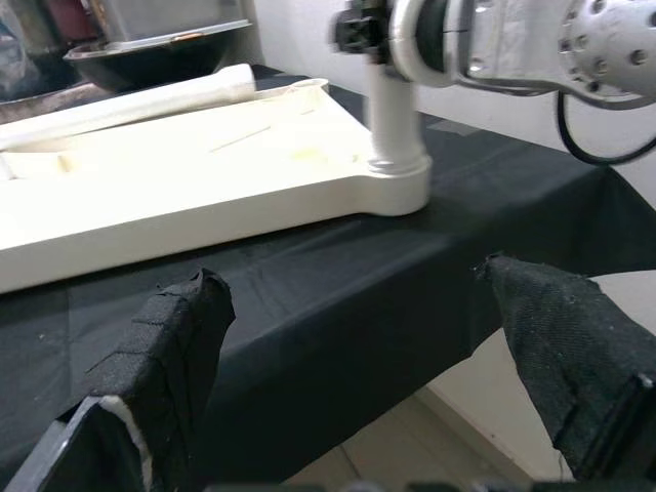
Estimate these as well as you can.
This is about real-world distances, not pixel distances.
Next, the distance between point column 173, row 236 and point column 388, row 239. About 7 inches.
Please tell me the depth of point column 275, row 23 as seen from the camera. About 34 inches.
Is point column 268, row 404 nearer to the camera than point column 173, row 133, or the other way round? Point column 268, row 404.
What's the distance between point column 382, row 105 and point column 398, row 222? About 4 inches.
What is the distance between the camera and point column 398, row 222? About 13 inches.
